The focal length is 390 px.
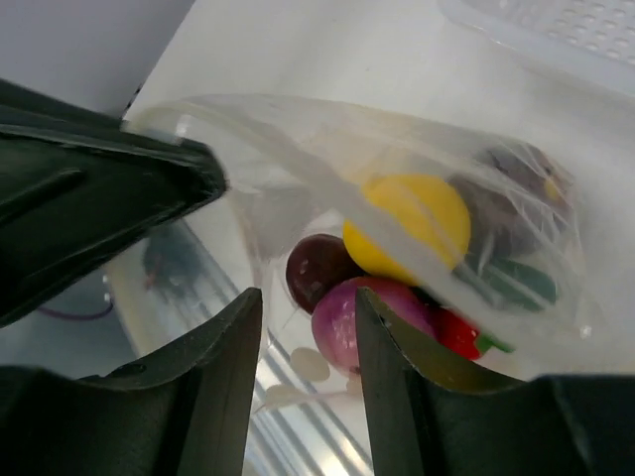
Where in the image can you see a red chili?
[456, 332]

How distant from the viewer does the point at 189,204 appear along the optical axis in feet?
0.365

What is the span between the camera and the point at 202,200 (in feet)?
0.367

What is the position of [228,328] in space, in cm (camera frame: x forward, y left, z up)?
(9.9, 2.3, -2.2)

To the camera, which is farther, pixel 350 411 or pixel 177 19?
pixel 177 19

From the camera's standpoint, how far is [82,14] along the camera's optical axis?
22.38 inches

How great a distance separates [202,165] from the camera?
107 mm

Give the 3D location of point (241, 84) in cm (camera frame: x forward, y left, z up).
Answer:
(49.2, 9.6, 19.9)

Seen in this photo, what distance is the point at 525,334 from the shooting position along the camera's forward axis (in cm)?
28.1

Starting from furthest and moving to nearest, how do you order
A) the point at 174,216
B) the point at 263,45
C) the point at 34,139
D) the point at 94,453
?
the point at 263,45, the point at 174,216, the point at 34,139, the point at 94,453

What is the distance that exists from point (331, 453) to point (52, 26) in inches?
26.50

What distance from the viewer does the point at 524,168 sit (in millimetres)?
301

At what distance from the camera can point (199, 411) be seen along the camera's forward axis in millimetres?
67

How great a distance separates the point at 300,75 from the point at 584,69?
1.000ft

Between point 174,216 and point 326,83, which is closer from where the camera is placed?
point 174,216

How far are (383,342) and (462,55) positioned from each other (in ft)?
1.110

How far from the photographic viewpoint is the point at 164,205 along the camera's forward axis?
109 millimetres

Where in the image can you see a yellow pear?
(412,223)

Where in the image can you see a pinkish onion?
(336, 319)

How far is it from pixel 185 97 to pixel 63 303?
36.6 centimetres
